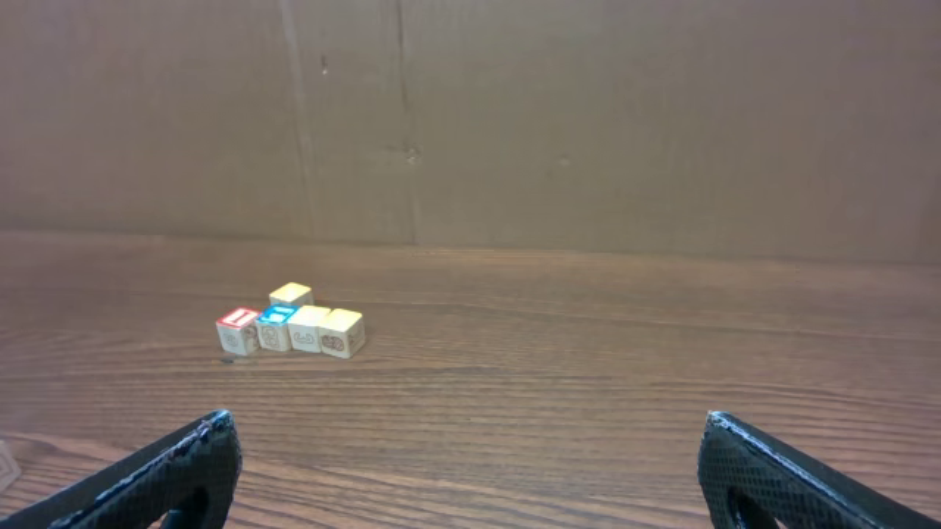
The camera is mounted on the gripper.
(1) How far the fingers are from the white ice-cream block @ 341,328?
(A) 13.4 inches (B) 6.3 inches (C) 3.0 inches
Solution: A
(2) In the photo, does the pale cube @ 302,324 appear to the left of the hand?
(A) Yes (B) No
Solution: A
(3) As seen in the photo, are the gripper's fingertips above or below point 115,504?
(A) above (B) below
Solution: A
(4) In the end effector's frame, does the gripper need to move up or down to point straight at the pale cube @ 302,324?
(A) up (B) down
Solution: B
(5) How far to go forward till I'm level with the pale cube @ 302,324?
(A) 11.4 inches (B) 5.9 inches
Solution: A
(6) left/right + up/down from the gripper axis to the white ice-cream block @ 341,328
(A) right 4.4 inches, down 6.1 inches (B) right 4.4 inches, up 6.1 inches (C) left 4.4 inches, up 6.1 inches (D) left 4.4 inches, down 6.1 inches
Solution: D
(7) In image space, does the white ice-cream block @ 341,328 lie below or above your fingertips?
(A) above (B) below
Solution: A
